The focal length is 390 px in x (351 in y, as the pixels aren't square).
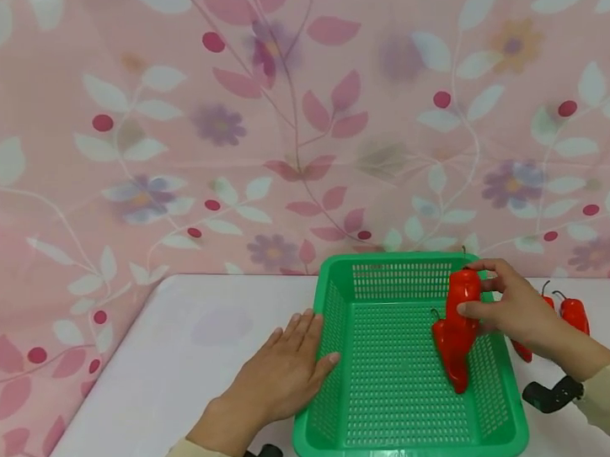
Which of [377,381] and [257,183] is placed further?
[257,183]

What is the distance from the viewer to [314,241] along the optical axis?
72.1 centimetres

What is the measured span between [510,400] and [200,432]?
0.334m

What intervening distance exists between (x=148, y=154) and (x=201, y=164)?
68 millimetres

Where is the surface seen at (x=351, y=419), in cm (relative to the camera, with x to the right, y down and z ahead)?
(6.3, 29.6, 53.3)

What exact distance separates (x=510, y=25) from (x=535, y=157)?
198 millimetres

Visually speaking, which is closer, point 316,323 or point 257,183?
point 316,323

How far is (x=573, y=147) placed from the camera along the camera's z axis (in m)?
0.500

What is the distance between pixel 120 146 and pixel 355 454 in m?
0.534

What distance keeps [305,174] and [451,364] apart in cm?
38.5

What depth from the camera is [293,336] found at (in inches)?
20.94

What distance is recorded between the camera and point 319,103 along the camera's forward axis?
538 millimetres

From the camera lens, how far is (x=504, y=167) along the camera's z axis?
0.547 meters

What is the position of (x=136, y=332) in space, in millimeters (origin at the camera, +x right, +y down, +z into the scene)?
(-271, 194, 725)

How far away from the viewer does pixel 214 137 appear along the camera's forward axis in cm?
61.7

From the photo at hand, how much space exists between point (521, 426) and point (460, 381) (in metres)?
0.136

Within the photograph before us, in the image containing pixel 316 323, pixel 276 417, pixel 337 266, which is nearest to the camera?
pixel 276 417

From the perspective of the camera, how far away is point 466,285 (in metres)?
0.471

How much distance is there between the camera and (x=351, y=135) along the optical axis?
1.842ft

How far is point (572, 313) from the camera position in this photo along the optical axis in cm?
55.4

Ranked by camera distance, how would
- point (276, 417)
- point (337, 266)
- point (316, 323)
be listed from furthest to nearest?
point (337, 266), point (316, 323), point (276, 417)

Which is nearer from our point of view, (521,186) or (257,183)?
(521,186)

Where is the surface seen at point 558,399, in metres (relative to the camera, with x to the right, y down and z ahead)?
(0.261, 0.200, 0.355)
